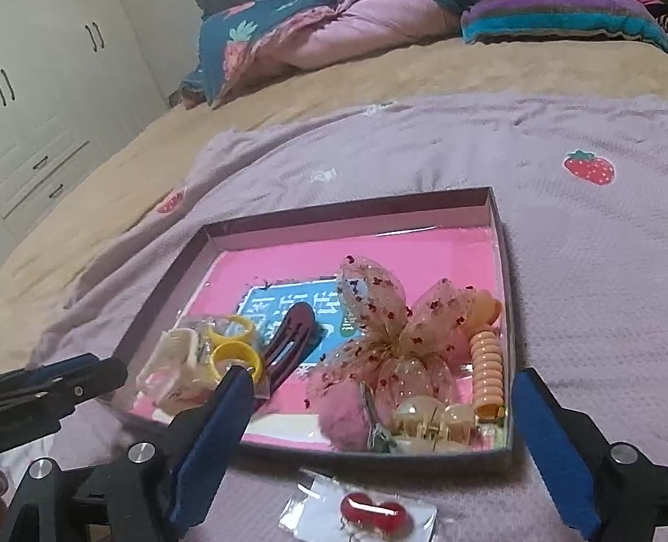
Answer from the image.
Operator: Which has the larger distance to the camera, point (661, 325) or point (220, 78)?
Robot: Point (220, 78)
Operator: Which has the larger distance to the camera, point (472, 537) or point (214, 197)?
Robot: Point (214, 197)
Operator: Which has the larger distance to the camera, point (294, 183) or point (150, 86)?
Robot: Point (150, 86)
